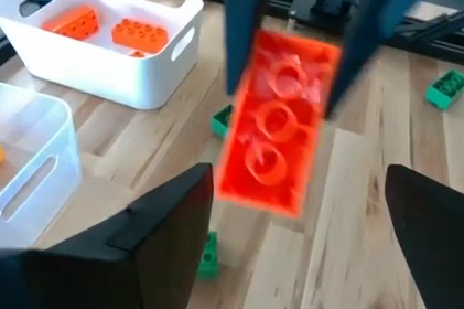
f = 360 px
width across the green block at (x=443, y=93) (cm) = 3.5
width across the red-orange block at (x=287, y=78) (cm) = 2.9
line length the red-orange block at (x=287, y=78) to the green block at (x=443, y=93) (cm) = 39.6
